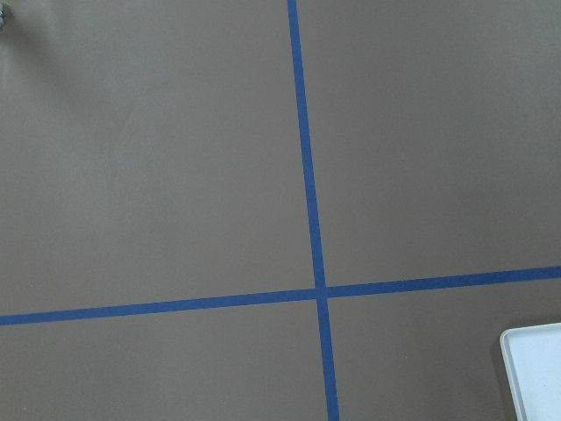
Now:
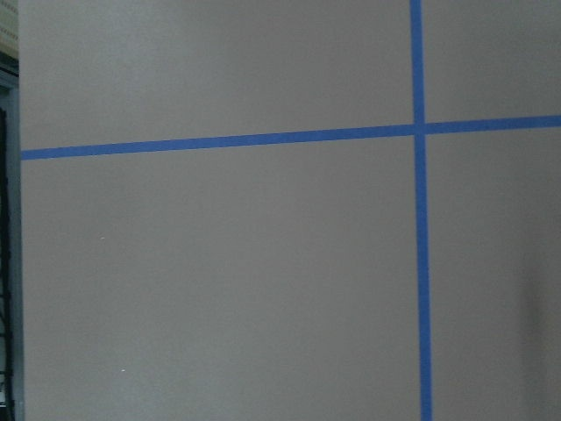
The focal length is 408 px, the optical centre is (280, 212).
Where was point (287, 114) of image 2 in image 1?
[197, 281]
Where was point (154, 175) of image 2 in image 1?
[74, 344]
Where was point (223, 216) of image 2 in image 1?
[136, 385]
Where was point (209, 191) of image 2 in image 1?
[124, 359]
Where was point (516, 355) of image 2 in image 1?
out of view
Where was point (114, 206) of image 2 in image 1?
[34, 376]
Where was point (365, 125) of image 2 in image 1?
[270, 290]
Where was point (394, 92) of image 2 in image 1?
[295, 257]
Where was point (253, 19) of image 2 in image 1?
[169, 194]
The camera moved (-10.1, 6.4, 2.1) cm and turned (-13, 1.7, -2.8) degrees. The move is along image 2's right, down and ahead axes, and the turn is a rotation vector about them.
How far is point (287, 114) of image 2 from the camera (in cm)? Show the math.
In image 1: (197, 281)
Lens distortion: small
With the camera's turn undone = (197, 281) rotated by (13, -1.7, 2.8) degrees = (184, 184)
Parallax in x = 184 − 287 = -103 px
Pixels from centre = 184 − 280 = -96 px
Depth = (focal length × move right − pixels from centre × move ahead) ÷ parallax = (408 × (-10.1) − (-96) × 2.1) ÷ (-103) = (-4120.8 − (-201.6)) ÷ (-103) = -3919.2 ÷ (-103) = 38.1 cm
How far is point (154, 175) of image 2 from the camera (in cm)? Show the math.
In image 1: (74, 344)
Lens distortion: small
With the camera's turn undone = (74, 344) rotated by (13, -1.7, 2.8) degrees = (64, 238)
Parallax in x = 64 − 154 = -90 px
Pixels from centre = 64 − 280 = -216 px
Depth = (focal length × move right − pixels from centre × move ahead) ÷ parallax = (408 × (-10.1) − (-216) × 2.1) ÷ (-90) = (-4120.8 − (-453.6)) ÷ (-90) = -3667.2 ÷ (-90) = 40.7 cm
